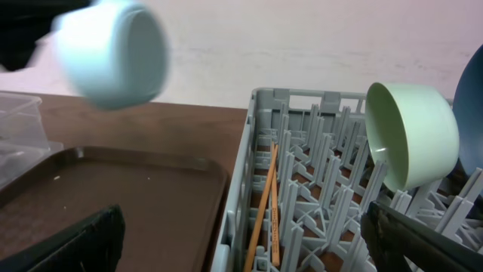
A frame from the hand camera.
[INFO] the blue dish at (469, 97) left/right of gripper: right
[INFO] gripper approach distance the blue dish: 219 millimeters
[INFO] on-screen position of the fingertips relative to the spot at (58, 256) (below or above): above
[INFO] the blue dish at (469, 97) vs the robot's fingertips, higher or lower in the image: higher
